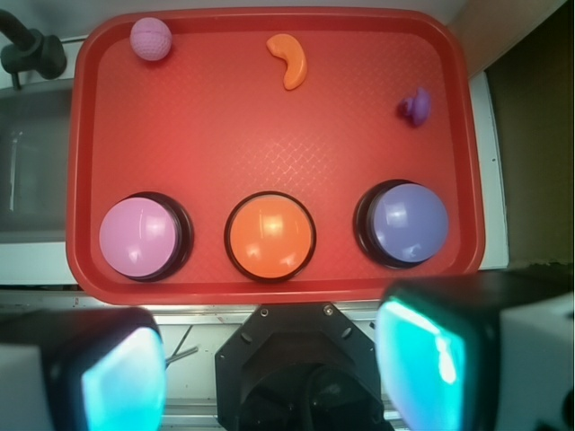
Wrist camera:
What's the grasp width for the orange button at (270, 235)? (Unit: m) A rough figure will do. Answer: 0.08
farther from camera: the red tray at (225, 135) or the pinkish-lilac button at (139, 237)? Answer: red tray
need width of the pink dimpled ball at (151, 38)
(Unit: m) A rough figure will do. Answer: 0.04
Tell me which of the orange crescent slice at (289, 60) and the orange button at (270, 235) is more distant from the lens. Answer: orange crescent slice
